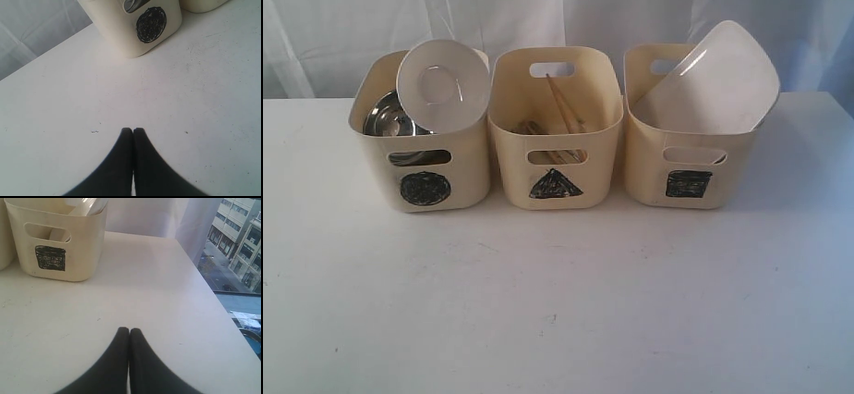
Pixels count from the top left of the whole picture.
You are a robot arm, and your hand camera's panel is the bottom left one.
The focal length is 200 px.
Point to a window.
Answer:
(241,247)

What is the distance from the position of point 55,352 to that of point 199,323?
252 millimetres

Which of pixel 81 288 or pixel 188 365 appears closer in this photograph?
pixel 188 365

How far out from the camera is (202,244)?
33.89 inches

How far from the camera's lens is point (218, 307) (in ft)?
1.381

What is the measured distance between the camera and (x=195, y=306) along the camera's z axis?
0.416 metres

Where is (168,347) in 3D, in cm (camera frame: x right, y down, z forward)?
(6.2, 9.6, 32.2)

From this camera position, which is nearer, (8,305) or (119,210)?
(8,305)

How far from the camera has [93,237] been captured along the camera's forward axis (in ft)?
1.256

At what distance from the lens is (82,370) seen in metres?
0.276

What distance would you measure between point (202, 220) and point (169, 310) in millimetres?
540

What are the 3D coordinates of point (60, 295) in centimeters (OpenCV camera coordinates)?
(-13.7, 1.5, 40.2)

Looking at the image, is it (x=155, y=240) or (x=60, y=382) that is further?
(x=155, y=240)

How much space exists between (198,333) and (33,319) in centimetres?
28.3

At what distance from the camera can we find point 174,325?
36.4 cm

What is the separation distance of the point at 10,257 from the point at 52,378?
0.289 meters

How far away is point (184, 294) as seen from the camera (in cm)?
44.8

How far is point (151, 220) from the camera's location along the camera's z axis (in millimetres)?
776
